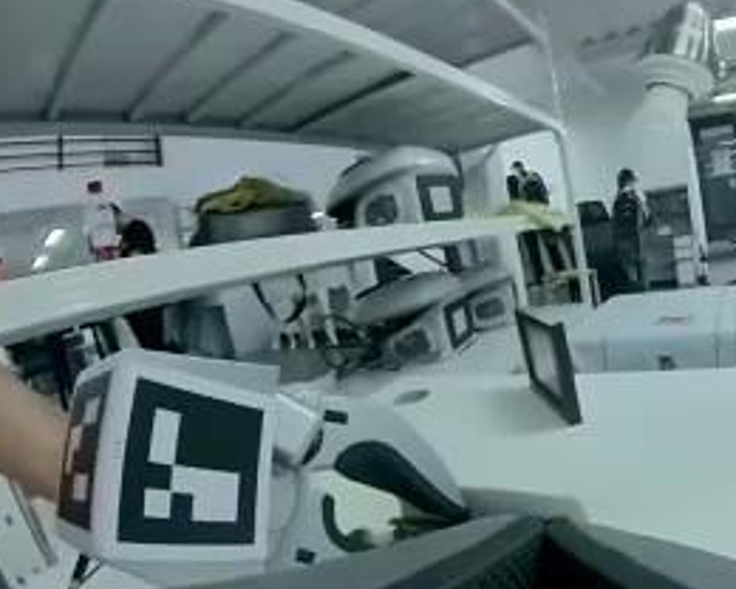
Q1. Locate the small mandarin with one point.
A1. I can't see the small mandarin here.

Q2. What distance is the spot at (536, 9) from the camera at? Reply in plain English.
A2. About 9.5 feet from the camera.

Q3. Looking at this photo, what's the depth of the small dark upright panel? Reply in plain English.
A3. 1.3 feet.

